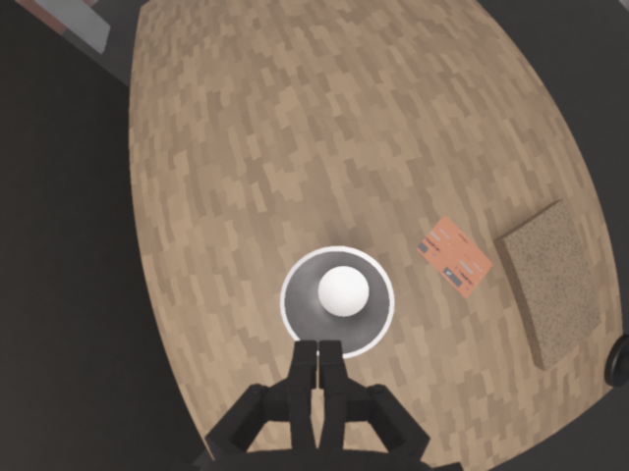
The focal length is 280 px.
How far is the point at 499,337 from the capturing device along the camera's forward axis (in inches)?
10.55

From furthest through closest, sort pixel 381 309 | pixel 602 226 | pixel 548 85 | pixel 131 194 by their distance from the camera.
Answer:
1. pixel 548 85
2. pixel 131 194
3. pixel 602 226
4. pixel 381 309

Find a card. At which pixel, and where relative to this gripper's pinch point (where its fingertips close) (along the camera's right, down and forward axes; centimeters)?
(454, 256), offset (15.9, -3.4, 16.0)

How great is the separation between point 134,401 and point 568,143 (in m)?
0.932

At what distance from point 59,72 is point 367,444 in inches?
40.30

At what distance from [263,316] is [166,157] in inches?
10.84

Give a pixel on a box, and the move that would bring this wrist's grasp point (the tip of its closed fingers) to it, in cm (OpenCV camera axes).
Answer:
(549, 283), offset (27.4, -0.3, 10.9)

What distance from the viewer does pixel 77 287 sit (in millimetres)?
409

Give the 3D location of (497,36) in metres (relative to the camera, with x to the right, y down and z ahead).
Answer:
(0.308, -0.334, 0.305)

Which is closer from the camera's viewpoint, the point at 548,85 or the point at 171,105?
the point at 171,105

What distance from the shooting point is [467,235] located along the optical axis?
11.38 inches

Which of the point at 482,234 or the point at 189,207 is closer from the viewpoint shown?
the point at 482,234

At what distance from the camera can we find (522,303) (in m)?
0.253

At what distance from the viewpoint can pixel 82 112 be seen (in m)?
0.503

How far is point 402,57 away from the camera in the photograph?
0.325 metres

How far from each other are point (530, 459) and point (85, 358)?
1.997m

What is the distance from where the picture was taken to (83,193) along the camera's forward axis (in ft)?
1.592

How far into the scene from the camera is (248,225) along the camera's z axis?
13.07 inches

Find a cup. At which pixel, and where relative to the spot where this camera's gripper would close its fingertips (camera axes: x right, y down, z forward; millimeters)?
(337, 299), offset (24, 13, 173)

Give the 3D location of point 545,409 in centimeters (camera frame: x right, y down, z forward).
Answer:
(33.1, 24.9, 23.8)
